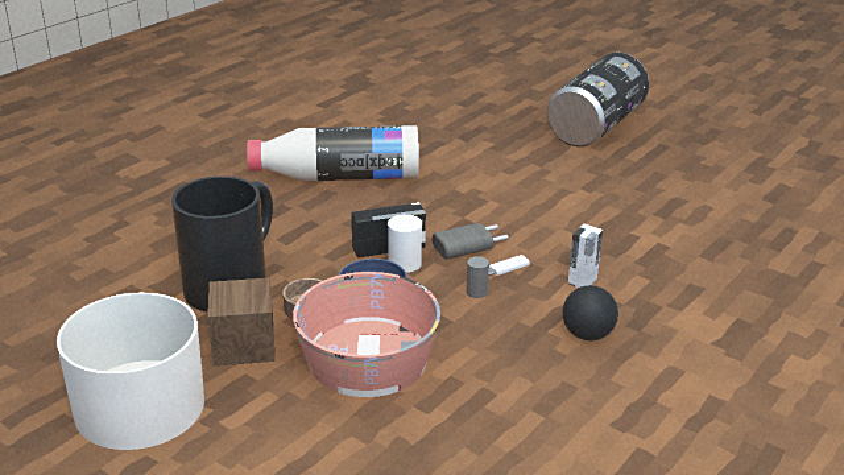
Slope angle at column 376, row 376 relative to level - 77°
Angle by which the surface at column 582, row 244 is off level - 89°
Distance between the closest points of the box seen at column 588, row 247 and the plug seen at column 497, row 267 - 41mm
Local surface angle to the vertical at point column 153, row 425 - 1°
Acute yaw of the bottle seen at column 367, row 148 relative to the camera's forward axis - 86°
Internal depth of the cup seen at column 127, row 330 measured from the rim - 59mm
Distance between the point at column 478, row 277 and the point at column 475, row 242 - 67mm
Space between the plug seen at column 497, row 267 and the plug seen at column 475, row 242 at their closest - 23mm
